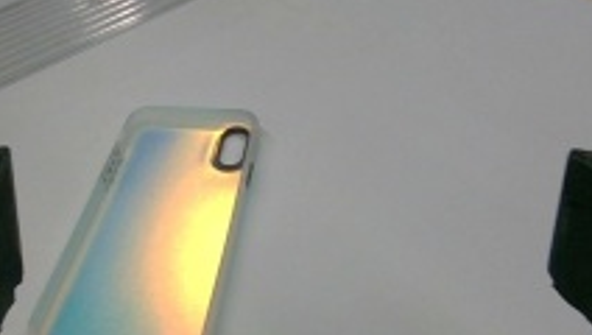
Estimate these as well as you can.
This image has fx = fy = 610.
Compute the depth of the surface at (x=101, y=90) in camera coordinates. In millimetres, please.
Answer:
about 353 millimetres
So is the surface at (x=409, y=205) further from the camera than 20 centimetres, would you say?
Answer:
yes
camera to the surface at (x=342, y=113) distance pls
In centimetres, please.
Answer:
about 33.8 centimetres
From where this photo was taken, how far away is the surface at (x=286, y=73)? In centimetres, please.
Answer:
about 36.3 centimetres
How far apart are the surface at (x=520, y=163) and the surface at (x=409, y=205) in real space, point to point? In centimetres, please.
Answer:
about 6.3 centimetres
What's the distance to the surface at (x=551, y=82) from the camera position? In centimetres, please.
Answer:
about 35.4 centimetres
